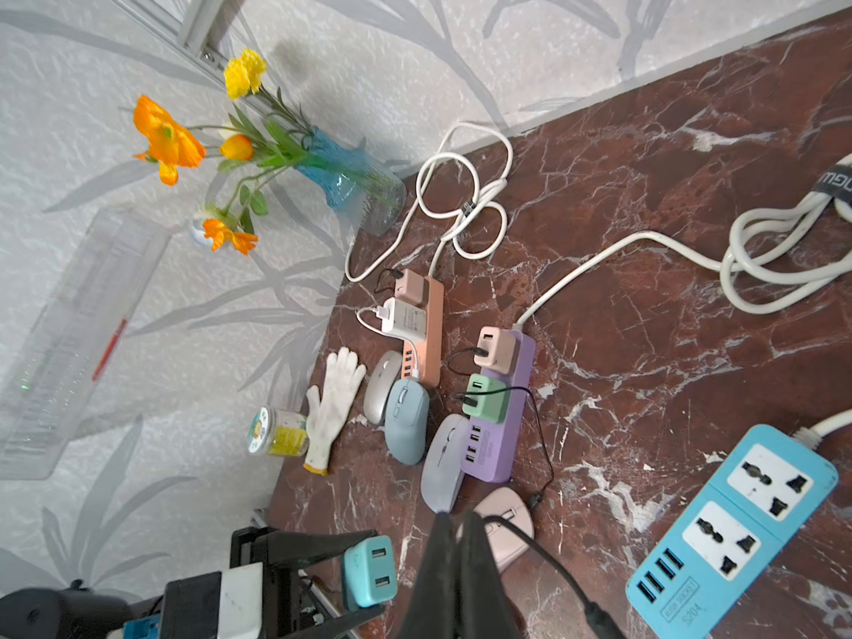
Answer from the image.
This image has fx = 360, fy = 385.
**Question:** Does the teal charger measure wider than 0.065 meters across? Reply YES or NO.
**Answer:** NO

